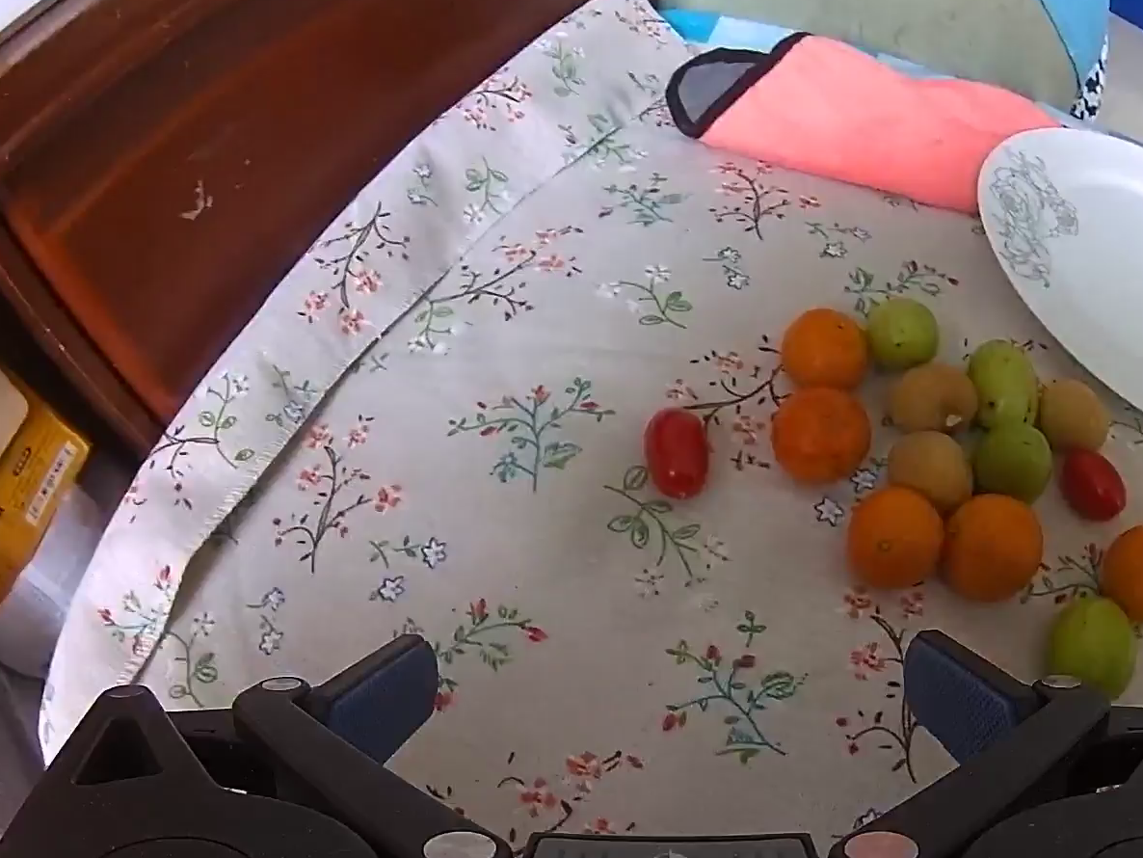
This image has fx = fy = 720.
[request] With col = int(2 * x / width), which index would the white plate at x=1129, y=259 get, column 0 or column 1? Return JSON.
[reply] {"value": "column 1"}
[request] If a crop mistakenly cut the part of the white plate at x=1129, y=259 out of the photo, which half was kept, left or right? Return JSON.
[reply] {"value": "left"}
[request] If you crop this photo from the bottom edge upward, is the green fruit at x=1092, y=642 the last of the two to be cut away, compared with the small red tomato at x=674, y=433? Return JSON.
[reply] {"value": "no"}
[request] Quick one: tapping the green fruit at x=1092, y=642 to move it nearer the small red tomato at x=674, y=433. left or right side, as seen in the image? Return JSON.
[reply] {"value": "right"}
